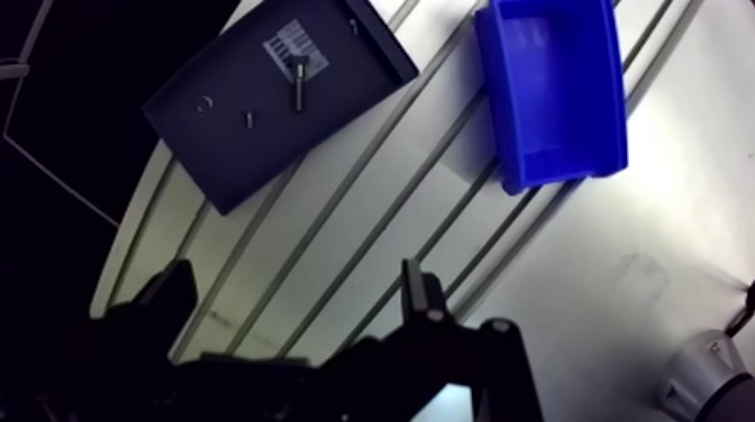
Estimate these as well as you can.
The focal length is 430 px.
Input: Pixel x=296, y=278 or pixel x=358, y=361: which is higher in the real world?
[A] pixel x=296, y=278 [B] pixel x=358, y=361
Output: B
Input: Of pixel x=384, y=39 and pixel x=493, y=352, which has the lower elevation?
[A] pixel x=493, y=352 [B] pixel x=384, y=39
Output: B
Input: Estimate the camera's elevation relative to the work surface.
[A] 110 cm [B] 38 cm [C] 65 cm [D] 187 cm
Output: B
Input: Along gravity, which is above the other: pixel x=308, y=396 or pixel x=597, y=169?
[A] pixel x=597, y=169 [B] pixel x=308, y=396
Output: B
